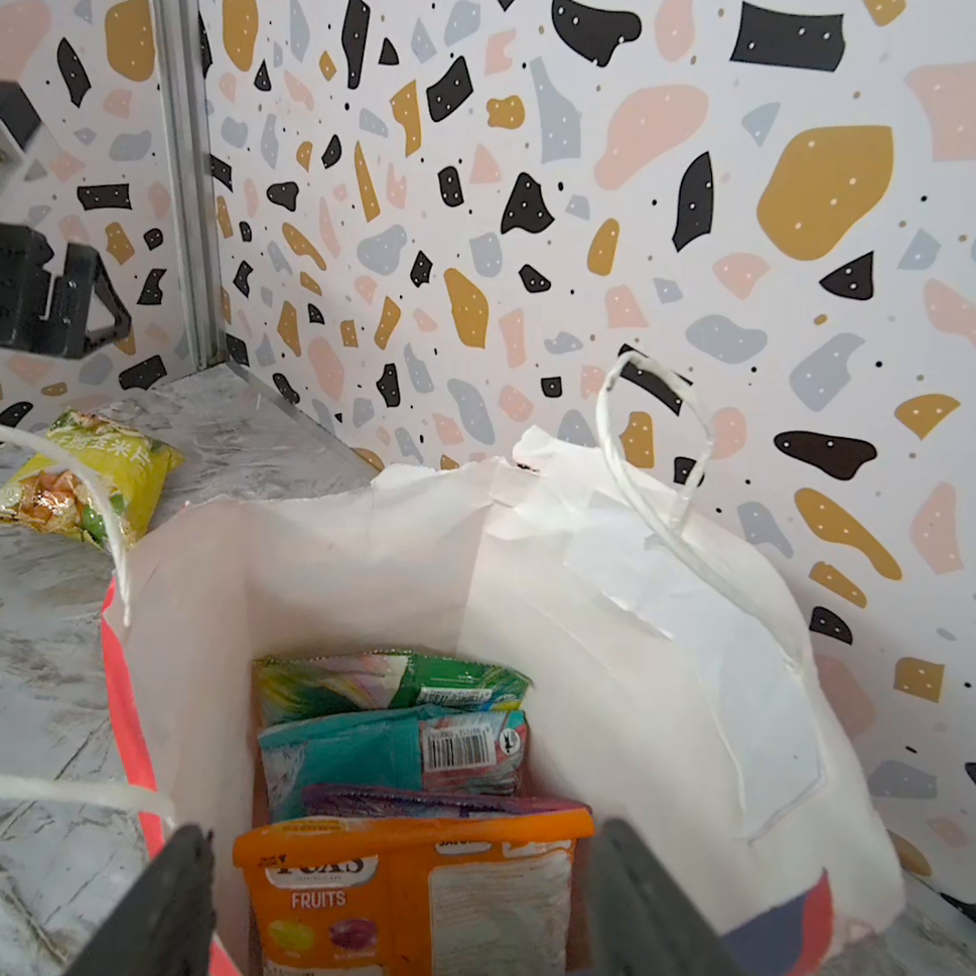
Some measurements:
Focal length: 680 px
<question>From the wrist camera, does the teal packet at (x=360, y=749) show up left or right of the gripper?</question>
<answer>left</answer>
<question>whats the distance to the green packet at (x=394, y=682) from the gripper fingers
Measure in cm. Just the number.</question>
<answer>23.9</answer>
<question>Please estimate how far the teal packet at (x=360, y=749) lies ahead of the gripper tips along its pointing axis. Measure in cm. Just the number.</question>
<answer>17.1</answer>
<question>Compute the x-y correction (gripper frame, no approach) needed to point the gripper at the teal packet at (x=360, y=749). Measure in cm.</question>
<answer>2.3 left, 16.7 down</answer>
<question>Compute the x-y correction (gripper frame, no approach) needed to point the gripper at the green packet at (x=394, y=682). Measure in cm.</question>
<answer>0.7 left, 14.5 down</answer>
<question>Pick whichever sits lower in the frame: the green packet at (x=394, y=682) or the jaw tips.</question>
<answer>the jaw tips</answer>
